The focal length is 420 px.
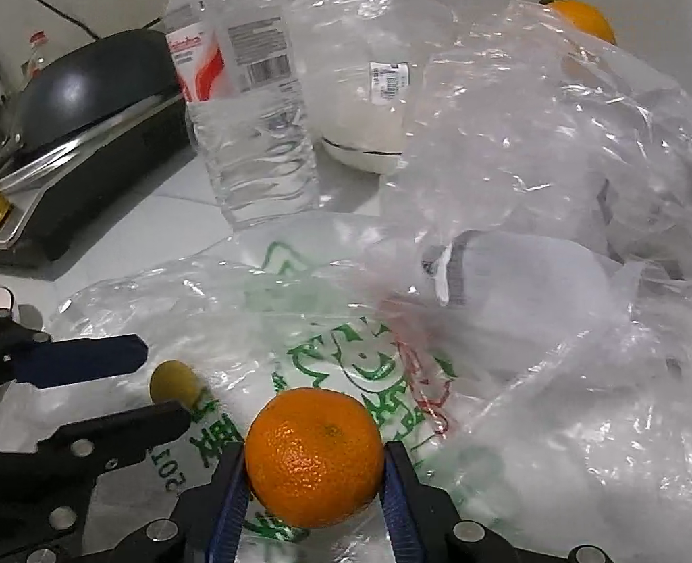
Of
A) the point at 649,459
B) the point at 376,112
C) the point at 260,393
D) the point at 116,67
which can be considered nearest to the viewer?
the point at 649,459

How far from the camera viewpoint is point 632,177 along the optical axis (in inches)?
4.07

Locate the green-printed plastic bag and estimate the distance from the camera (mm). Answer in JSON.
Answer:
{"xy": [556, 441], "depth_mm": 134}

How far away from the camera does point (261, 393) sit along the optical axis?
0.18 meters

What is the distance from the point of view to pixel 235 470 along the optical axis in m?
0.10

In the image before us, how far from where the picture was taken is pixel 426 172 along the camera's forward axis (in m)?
0.16

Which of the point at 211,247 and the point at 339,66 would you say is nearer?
the point at 211,247

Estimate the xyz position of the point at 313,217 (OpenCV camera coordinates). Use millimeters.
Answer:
(-14, -29, 184)

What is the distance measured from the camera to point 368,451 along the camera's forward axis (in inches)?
3.94

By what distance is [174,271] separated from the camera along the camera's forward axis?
19.7 centimetres

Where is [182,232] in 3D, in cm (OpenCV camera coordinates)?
(-13.3, -4.3, 32.2)

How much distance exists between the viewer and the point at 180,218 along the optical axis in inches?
13.52

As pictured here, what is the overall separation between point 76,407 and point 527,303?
0.21 metres

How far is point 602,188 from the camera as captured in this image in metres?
0.12

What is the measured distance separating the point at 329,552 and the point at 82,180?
38.3 cm

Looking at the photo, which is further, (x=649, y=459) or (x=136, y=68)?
(x=136, y=68)

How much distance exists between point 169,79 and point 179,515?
1.639 ft

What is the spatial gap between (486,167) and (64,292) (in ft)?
1.07

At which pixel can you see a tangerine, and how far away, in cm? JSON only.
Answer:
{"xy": [315, 466], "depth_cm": 9.3}
